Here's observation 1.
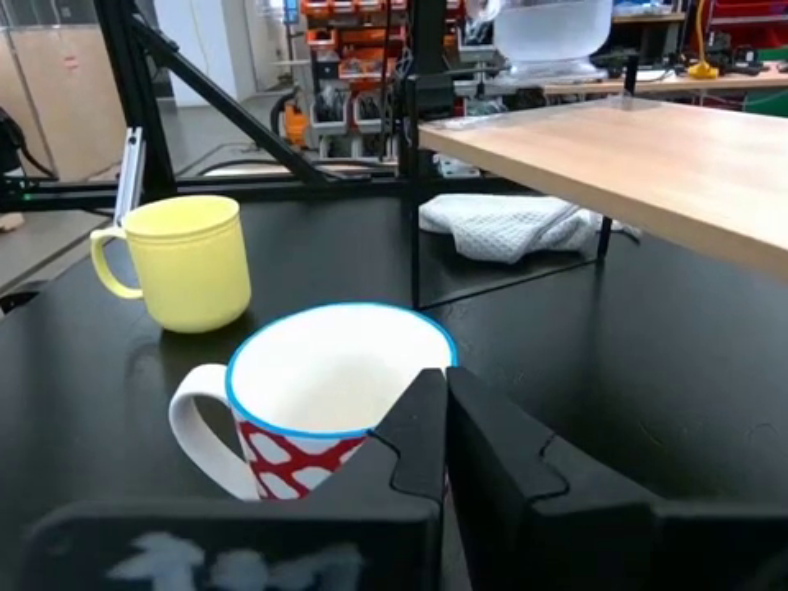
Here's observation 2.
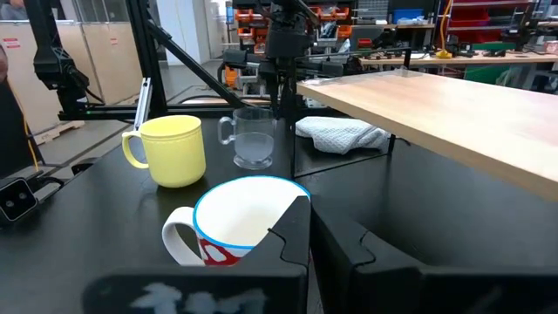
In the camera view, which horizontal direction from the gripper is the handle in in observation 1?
Left.
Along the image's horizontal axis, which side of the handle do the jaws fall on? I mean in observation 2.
Right.
